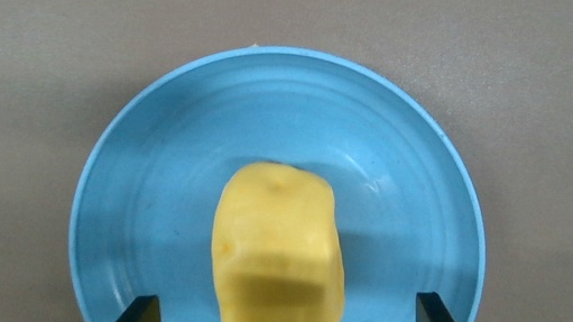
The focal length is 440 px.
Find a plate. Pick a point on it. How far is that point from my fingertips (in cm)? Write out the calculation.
Where the fingertips would meet: at (289, 305), depth ~ 16.4 cm
Plate: at (306, 109), depth ~ 21.0 cm
Ahead = object depth - fingertip depth = 21.0 - 16.4 = 4.6 cm
Right of the fingertips ~ 0.6 cm
Down from the fingertips ~ -7.8 cm
Total distance = sqrt(ahead**2 + right**2 + down**2) = sqrt(4.6**2 + 0.6**2 + (-7.8)**2) = 9.1 cm
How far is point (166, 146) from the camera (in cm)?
21.4
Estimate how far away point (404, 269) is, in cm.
21.6
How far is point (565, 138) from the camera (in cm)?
21.3
